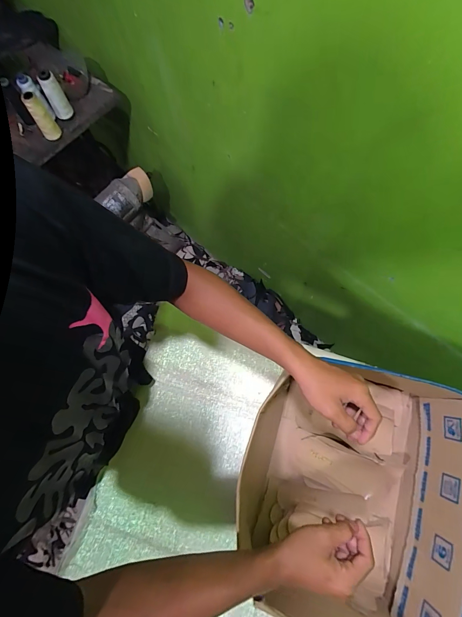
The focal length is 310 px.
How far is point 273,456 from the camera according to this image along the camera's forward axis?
0.576 m

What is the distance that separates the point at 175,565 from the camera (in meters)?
0.363

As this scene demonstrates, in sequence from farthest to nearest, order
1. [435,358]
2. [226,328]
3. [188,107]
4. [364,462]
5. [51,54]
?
[51,54], [435,358], [188,107], [364,462], [226,328]

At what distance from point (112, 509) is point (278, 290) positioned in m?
0.918

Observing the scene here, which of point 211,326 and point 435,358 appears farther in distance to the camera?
point 435,358

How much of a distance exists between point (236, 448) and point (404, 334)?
1.890 ft

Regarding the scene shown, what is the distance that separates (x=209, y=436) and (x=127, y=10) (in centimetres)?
94.0

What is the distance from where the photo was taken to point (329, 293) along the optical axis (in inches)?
38.43

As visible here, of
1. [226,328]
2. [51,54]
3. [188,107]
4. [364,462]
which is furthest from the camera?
[51,54]

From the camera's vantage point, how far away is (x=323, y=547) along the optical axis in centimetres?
35.5

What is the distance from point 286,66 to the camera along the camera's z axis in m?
0.508

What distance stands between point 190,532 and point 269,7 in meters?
0.865

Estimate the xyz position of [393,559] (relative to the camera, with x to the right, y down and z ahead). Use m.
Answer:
(0.284, 0.437, 0.533)

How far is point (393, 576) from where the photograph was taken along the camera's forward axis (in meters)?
0.522

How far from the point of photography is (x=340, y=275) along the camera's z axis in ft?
2.812

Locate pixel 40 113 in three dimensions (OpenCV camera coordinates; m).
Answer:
(-0.479, -0.490, 0.770)

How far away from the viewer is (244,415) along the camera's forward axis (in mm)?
616

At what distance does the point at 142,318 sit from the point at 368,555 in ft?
4.076

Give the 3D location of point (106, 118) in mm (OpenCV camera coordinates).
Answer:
(-484, -737, 1189)

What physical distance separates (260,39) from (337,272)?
55.1 centimetres

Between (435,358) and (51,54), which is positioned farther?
(51,54)

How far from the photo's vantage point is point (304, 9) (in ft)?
1.411

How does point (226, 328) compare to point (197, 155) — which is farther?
point (197, 155)
